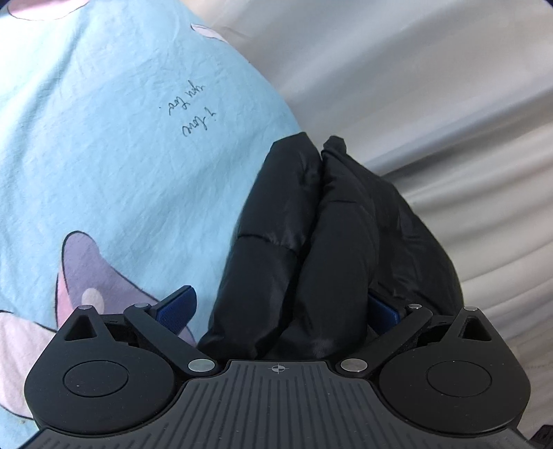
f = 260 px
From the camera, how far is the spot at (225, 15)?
approx. 13.6 in

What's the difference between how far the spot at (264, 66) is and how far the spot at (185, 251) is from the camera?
approx. 9.1 in

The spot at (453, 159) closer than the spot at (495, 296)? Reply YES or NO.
YES

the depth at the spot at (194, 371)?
approx. 2.4 in

